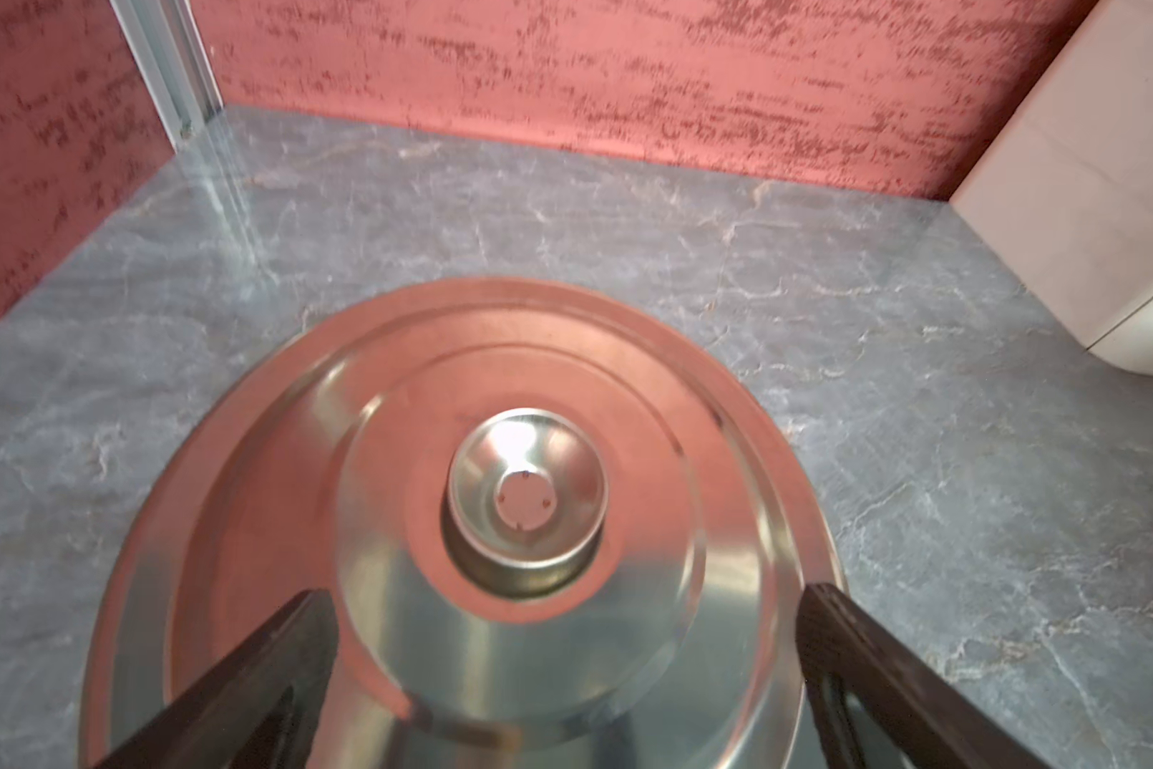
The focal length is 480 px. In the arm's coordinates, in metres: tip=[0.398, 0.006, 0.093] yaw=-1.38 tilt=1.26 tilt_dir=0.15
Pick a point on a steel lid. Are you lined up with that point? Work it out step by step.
Steel lid: pixel (492, 457)
Where the gripper would land if it went straight down: (528, 703)
Error right in the image ≈ -0.019 m
Error up in the image ≈ 0.068 m
Image right, in the arm's axes = (cos(yaw), sin(yaw)) = (cos(-1.38), sin(-1.38)) = (0.190, -0.982)
Image up, in the arm's axes = (-sin(yaw), cos(yaw)) = (0.982, 0.190)
Move = error right × image right + error up × image up = -0.019 × (0.190, -0.982) + 0.068 × (0.982, 0.190) = (0.063, 0.032) m
Goal = tip + move = (0.398, 0.006) + (0.063, 0.032) = (0.461, 0.038) m
Length of the move = √(0.063² + 0.032²) = 0.071 m
Lined up (within 0.02 m)? 0.071 ≥ 0.02, so no
